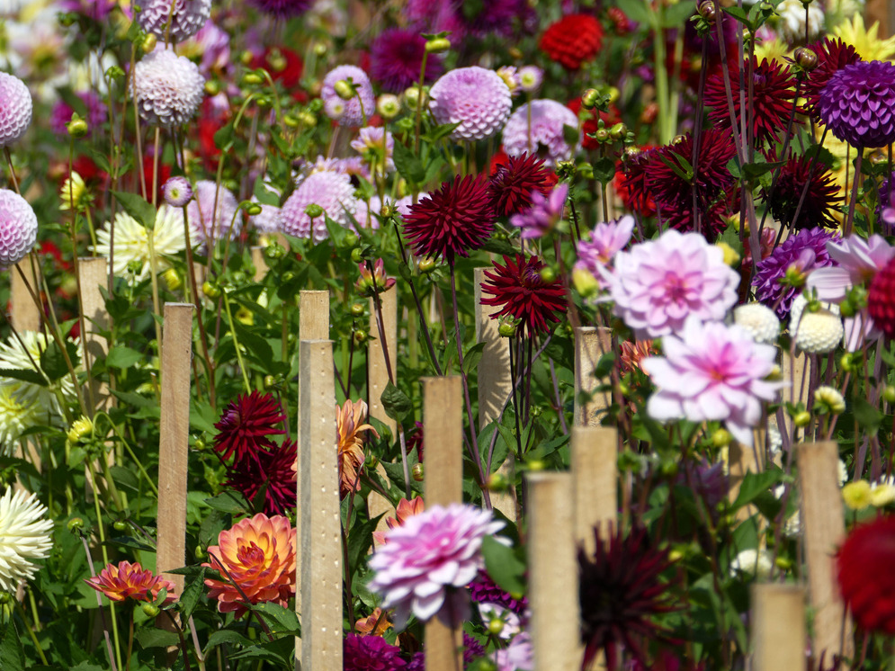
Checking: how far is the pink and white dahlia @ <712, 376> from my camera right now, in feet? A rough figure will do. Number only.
4
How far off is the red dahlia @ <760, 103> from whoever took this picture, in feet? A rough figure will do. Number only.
6
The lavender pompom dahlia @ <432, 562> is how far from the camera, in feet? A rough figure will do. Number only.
5
